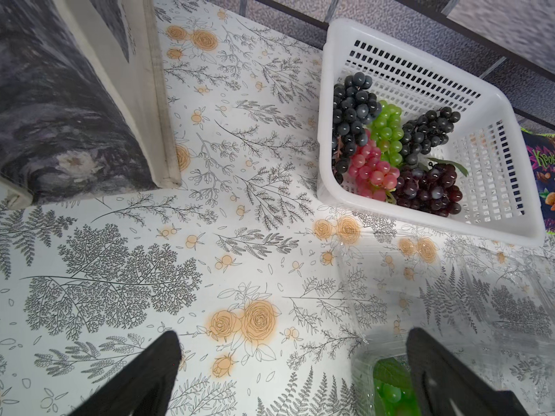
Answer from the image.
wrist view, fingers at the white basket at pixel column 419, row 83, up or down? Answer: Up.
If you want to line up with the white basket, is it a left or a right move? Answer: Right.
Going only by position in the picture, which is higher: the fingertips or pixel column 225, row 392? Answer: The fingertips.
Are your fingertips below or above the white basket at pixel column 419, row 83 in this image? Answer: Below.
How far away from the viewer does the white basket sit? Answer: 39.3cm.
